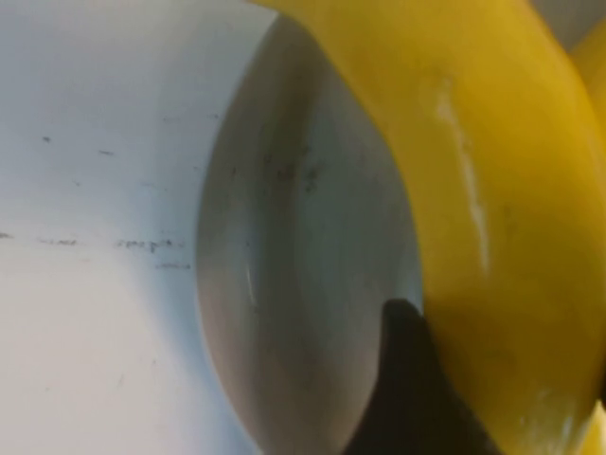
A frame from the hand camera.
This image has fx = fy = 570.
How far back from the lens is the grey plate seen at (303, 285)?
about 18.2 cm
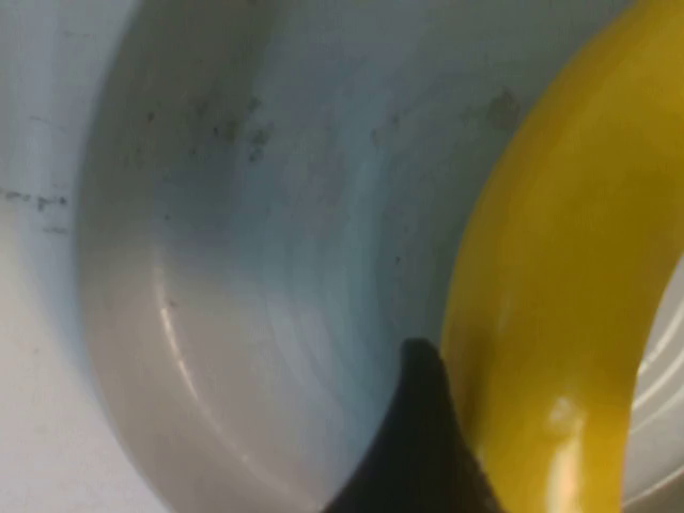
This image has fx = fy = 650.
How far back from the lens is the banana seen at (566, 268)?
about 11.4 cm
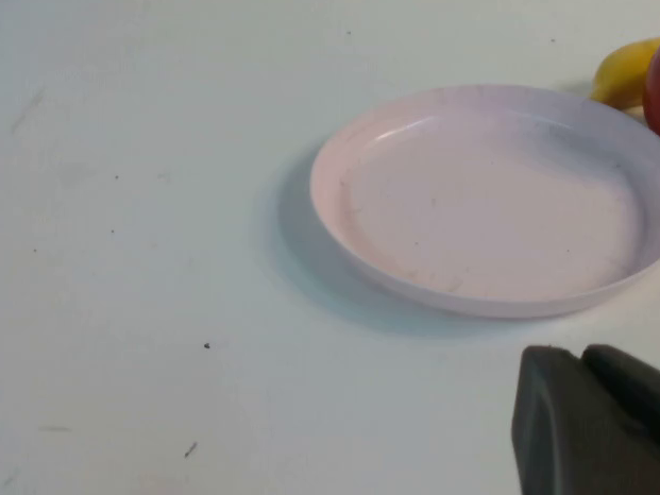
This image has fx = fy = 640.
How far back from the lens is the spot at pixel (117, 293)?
about 30.3 cm
